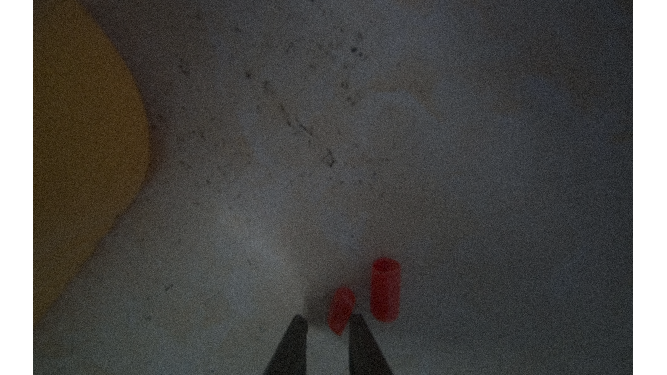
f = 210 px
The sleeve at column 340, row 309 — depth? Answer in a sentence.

The scene depth at the sleeve at column 340, row 309 is 9.1 centimetres.

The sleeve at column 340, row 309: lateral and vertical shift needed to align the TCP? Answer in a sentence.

The alignment correction needed for the sleeve at column 340, row 309 in the gripper's frame is 0.5 centimetres to the right and 0.6 centimetres up.

